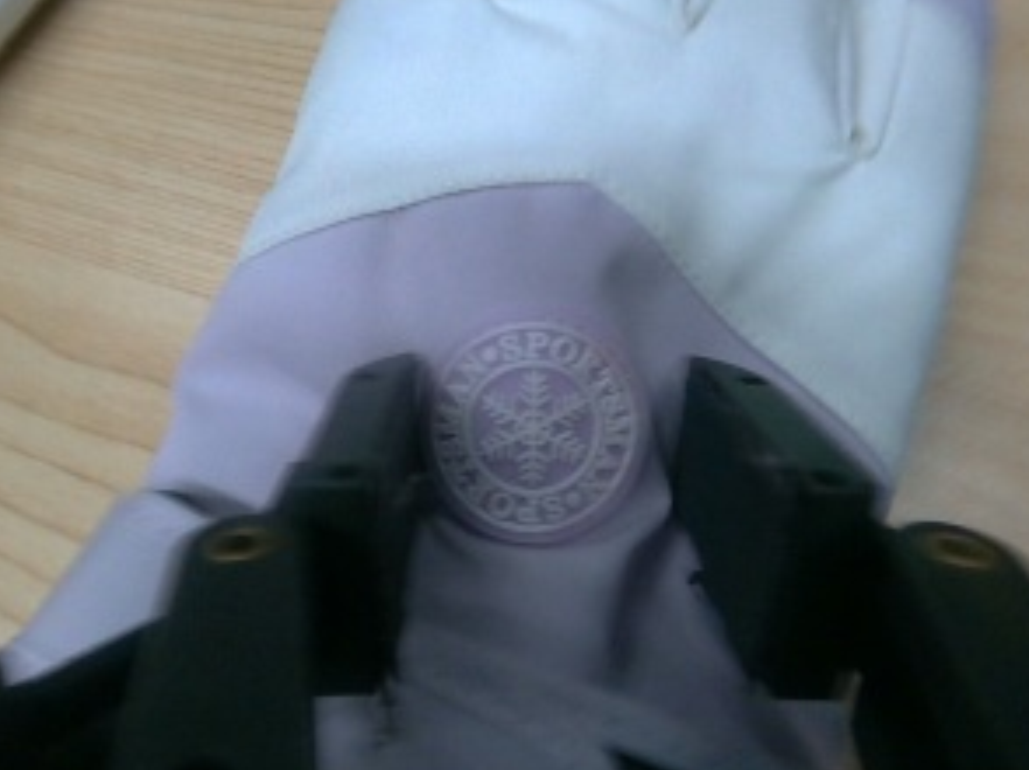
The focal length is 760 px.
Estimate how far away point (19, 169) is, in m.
0.165
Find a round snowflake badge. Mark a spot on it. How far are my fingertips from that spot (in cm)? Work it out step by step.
Where the fingertips would meet: pixel (534, 432), depth ≈ 11.2 cm
Round snowflake badge: pixel (540, 428), depth ≈ 9.4 cm
Forward = object depth − fingertip depth = 9.4 − 11.2 = -1.8 cm
Right of the fingertips ≈ -0.1 cm
Down from the fingertips ≈ -0.2 cm
Straight-line distance = √(forward² + right² + down²) = √((-1.8)² + (-0.1)² + (-0.2)²) = 1.8 cm
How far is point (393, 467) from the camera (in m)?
0.080
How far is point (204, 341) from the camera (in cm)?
11.3
